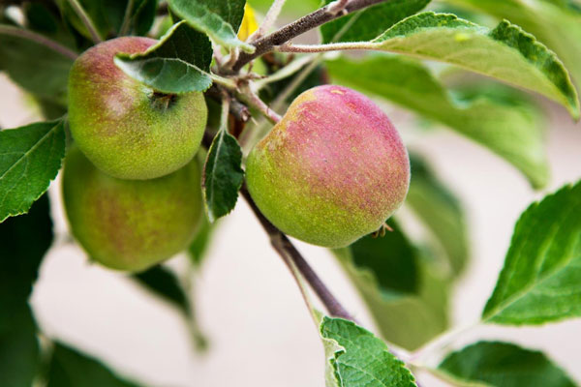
Input: In this image, is pixel (302, 174) over 20 cm away from the camera?
Output: yes
Input: Estimate, in the real 3D scene, the distance from the apple stem at (258, 103) to pixel (371, 149). Give it in centimetres.
Output: approximately 5 cm
Input: Pixel (15, 244) and the apple stem at (258, 103): which one is nearer to the camera?
Output: the apple stem at (258, 103)
